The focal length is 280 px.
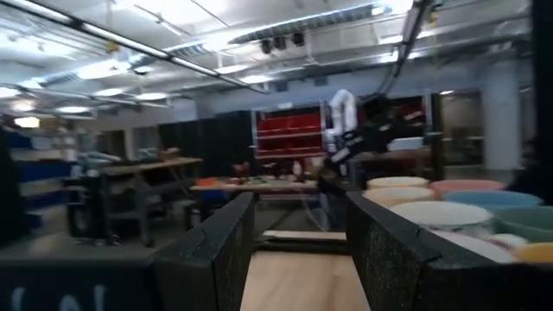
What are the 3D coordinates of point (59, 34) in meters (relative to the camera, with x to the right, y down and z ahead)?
(-3.375, -1.895, 4.256)

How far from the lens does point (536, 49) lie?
1.965ft

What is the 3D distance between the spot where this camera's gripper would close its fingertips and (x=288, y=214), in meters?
4.538

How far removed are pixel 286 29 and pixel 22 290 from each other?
4684 mm

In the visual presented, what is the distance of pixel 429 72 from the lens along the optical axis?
519.0 cm

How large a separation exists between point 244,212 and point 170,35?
5.109 meters

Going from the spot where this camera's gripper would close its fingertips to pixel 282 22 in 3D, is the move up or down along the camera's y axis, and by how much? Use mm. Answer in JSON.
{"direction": "up", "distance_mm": 2018}

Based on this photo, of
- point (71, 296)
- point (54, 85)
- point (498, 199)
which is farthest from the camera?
point (54, 85)

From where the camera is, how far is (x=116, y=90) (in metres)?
5.615

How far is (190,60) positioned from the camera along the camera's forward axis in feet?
17.415

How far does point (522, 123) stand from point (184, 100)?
20.501 ft

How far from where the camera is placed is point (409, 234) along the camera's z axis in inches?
2.78

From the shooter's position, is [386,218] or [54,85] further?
[54,85]

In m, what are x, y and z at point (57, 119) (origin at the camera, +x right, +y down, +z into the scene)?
(-4.124, -0.717, 5.160)

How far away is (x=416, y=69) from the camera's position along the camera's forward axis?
523.5 centimetres

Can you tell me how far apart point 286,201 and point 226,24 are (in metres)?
3.114

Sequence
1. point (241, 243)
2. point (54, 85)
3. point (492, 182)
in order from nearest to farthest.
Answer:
point (241, 243) → point (492, 182) → point (54, 85)

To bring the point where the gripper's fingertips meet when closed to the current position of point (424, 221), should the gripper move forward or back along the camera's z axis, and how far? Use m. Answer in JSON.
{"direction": "forward", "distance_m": 0.144}

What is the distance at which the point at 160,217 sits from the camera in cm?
504.5

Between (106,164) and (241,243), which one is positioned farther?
(106,164)

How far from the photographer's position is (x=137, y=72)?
18.569ft

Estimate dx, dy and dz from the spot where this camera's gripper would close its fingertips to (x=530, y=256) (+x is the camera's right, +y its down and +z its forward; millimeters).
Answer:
(153, 45, 70)

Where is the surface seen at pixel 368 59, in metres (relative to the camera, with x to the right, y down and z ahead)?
(1.673, -1.837, 5.173)

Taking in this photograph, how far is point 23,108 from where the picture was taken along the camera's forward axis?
4.946 m

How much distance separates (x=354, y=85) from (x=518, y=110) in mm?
2789

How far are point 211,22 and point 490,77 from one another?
4871mm

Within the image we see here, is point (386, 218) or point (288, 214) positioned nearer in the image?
point (386, 218)
